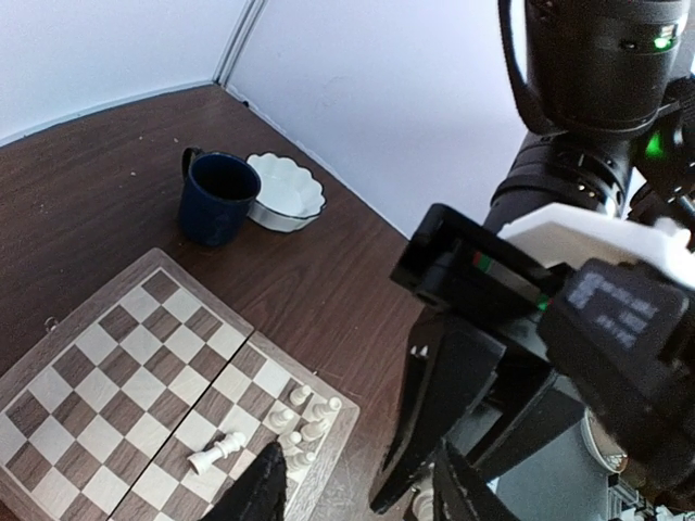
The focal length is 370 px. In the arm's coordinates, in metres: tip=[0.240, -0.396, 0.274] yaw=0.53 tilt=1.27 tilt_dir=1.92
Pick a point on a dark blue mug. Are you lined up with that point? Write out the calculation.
Dark blue mug: pixel (220, 183)
Going straight down, the gripper lands at: (362, 460)
Offset right in the image ≈ -0.092 m
Offset up in the image ≈ 0.357 m
Image right, in the arm's axes = (cos(yaw), sin(yaw)) = (cos(0.53), sin(0.53)) = (0.863, 0.506)
Image up, in the arm's axes = (-sin(yaw), cos(yaw)) = (-0.506, 0.863)
Move = offset right * image right + offset up * image up = -0.092 * (0.863, 0.506) + 0.357 * (-0.506, 0.863) = (-0.260, 0.262) m
Target = tip + move = (0.240, -0.396) + (-0.260, 0.262) = (-0.020, -0.134) m
Length of the move = sqrt((-0.260)^2 + 0.262^2) = 0.369 m
Lined up (within 0.02 m)? 0.369 >= 0.02, so no
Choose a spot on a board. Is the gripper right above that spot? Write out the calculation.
Board: pixel (153, 371)
Going straight down, the gripper lands at: (362, 460)
Offset right in the image ≈ -0.078 m
Offset up in the image ≈ 0.107 m
Image right, in the arm's axes = (cos(yaw), sin(yaw)) = (cos(0.53), sin(0.53)) = (0.863, 0.506)
Image up, in the arm's axes = (-sin(yaw), cos(yaw)) = (-0.506, 0.863)
Move = offset right * image right + offset up * image up = -0.078 * (0.863, 0.506) + 0.107 * (-0.506, 0.863) = (-0.121, 0.053) m
Target = tip + move = (0.240, -0.396) + (-0.121, 0.053) = (0.119, -0.343) m
Length of the move = sqrt((-0.121)^2 + 0.053^2) = 0.132 m
Lined up (within 0.02 m)? 0.132 >= 0.02, so no
